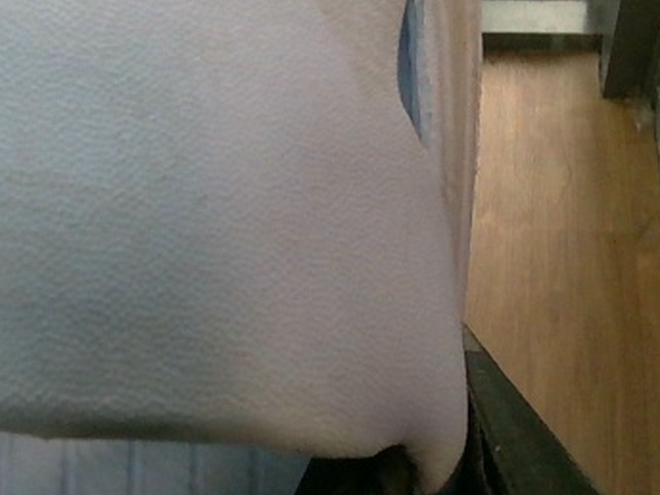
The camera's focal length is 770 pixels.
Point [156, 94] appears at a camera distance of 61 mm.
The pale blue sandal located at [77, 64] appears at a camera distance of 60 mm.
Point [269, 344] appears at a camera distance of 63 mm.
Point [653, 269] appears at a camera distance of 780 mm.
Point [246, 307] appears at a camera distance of 63 mm.
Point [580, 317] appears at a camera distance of 758 mm.
